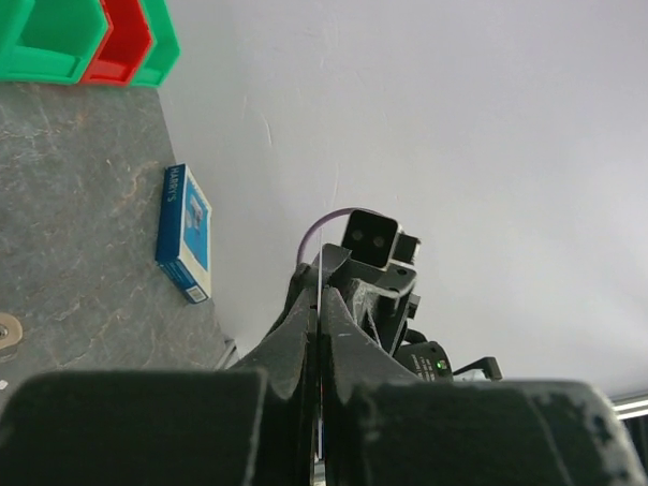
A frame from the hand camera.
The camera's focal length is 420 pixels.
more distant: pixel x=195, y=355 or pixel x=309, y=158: pixel x=309, y=158
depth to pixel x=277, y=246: 30.8 in
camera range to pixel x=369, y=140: 30.1 in
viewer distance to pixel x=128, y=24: 19.4 in
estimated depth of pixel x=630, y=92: 29.1 in
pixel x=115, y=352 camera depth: 16.6 in
